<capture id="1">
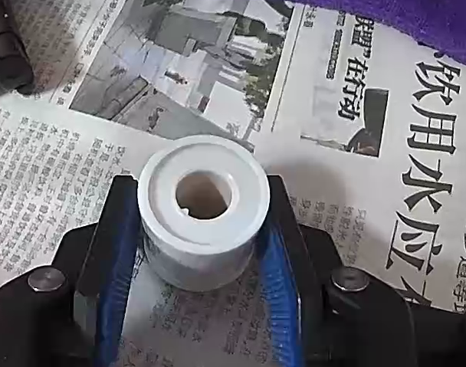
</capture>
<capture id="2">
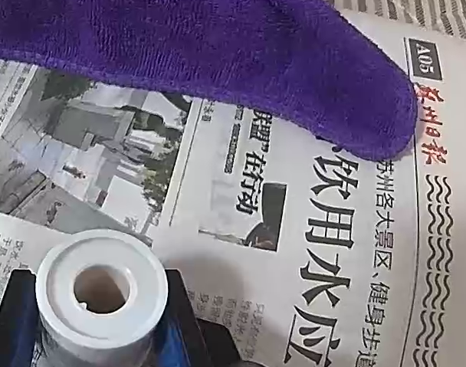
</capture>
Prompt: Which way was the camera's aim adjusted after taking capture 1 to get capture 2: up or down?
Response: Up

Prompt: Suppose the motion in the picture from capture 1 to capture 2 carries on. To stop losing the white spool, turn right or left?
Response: Left

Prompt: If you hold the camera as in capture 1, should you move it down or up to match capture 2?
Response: Up

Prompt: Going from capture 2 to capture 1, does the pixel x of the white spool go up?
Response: Yes

